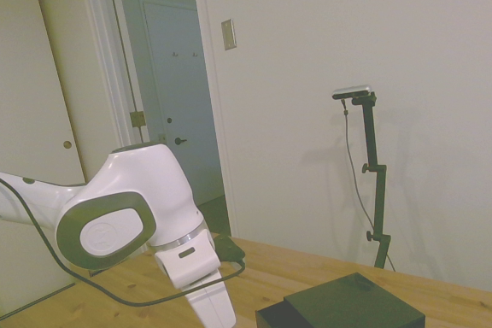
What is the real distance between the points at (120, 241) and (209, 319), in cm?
14.3
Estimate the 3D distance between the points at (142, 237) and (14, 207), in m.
0.184
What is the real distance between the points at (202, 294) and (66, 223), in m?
0.176
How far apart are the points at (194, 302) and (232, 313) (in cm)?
5.1
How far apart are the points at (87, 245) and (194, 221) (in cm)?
13.3
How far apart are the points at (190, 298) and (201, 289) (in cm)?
1.7
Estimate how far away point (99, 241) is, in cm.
37.8
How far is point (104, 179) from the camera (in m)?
0.400
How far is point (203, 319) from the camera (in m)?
0.406
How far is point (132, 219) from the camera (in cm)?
39.1
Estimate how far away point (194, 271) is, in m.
0.405
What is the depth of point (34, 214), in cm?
45.2
